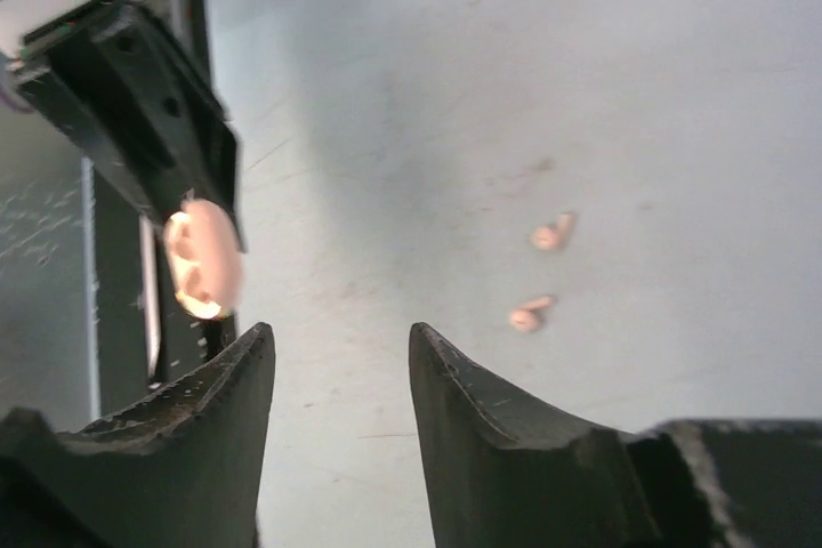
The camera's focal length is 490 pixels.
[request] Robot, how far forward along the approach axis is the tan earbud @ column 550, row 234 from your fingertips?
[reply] 15.8 cm more.
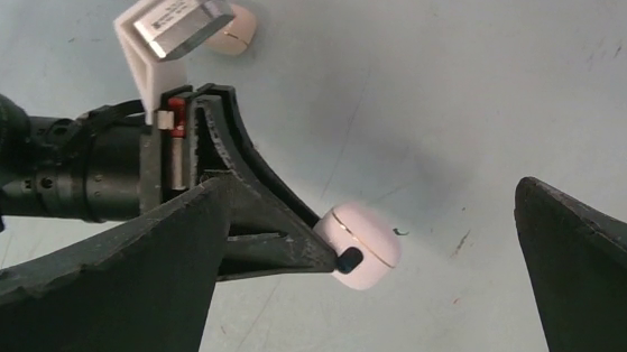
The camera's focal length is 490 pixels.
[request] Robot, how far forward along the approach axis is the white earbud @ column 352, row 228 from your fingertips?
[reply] 5.4 cm more.
